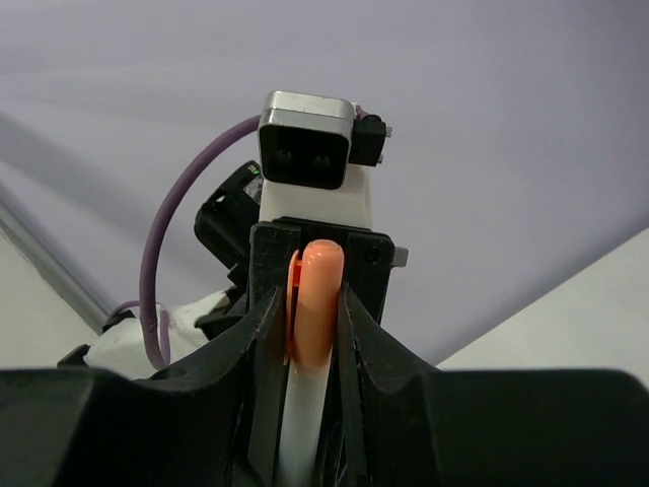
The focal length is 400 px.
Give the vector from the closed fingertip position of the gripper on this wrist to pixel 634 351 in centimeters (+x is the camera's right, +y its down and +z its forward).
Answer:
(34.8, 9.8, 29.2)

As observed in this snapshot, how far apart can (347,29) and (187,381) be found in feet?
1.986

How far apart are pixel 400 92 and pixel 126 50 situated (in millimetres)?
401

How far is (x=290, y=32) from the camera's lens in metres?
0.567

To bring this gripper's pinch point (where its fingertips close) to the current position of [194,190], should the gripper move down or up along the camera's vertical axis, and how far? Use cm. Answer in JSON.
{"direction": "up", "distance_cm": 10.4}

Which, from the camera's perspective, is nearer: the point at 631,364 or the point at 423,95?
the point at 631,364

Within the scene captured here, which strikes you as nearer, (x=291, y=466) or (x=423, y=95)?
(x=291, y=466)

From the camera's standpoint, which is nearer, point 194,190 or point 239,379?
point 239,379

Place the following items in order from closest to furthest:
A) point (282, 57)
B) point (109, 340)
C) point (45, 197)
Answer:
point (109, 340), point (282, 57), point (45, 197)

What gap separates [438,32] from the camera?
22.77 inches

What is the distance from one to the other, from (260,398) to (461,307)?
26.21 inches

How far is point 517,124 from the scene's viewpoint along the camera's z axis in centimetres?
61.5

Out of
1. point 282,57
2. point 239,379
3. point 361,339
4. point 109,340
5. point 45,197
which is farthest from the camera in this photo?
point 45,197

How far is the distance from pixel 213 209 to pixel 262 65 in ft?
1.249

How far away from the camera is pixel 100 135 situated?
0.598 metres

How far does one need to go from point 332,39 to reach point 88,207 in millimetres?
455

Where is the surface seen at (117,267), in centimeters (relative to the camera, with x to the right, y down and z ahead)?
(-34.6, 3.4, 65.9)

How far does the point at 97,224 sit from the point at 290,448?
2.025 ft

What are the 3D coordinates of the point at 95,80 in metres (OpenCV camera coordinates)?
(-0.334, -0.240, 0.574)

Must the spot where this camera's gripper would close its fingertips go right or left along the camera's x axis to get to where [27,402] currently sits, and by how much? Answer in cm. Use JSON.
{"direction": "left", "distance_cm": 2.0}

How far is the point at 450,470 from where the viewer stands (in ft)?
0.099

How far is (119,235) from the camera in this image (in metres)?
0.644

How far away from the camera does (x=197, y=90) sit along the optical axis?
0.584 meters

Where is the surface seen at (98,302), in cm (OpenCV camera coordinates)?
(-36.4, 9.0, 63.6)

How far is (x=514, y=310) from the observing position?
0.698 m

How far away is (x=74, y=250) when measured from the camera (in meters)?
0.648

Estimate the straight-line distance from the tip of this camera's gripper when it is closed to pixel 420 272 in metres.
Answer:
0.563
